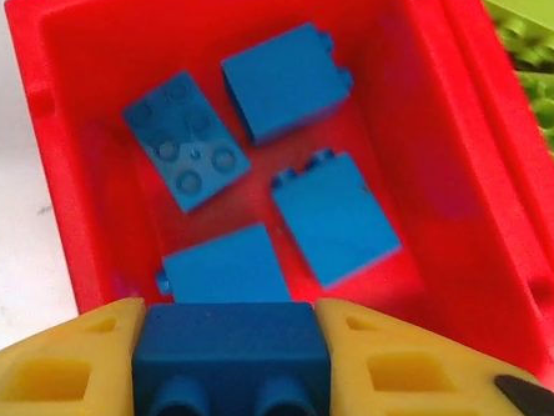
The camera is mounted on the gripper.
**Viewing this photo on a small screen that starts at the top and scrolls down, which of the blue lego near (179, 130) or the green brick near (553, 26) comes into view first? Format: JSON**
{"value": "the green brick"}

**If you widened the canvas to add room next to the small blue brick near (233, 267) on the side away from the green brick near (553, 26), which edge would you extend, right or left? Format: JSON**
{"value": "left"}

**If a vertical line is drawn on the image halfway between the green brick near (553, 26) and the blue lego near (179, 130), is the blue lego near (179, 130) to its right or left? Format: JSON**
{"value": "left"}

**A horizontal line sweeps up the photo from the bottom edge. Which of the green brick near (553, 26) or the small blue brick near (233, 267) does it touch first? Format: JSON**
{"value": "the small blue brick"}

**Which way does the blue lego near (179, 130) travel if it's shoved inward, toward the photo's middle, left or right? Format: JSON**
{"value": "right"}

